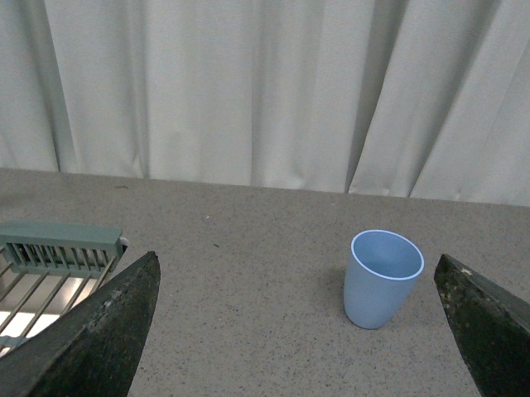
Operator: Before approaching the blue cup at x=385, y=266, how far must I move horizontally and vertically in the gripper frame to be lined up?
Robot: Right 14.4 centimeters, down 20.7 centimeters
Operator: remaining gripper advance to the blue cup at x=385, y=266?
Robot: 24.2 centimeters
